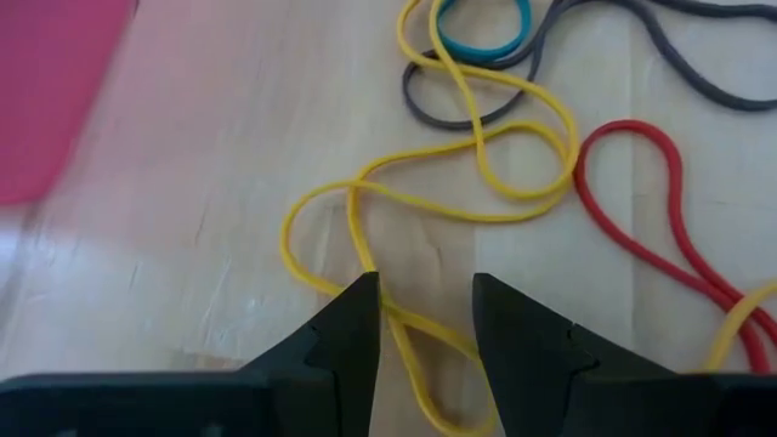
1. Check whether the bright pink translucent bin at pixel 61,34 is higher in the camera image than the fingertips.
Yes.
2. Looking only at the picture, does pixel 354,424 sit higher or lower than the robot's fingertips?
In the picture, pixel 354,424 appears lower than the robot's fingertips.
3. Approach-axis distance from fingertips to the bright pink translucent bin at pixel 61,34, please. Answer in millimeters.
Roughly 58 millimeters.
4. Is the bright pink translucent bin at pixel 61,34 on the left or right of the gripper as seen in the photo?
From what I can see, left.
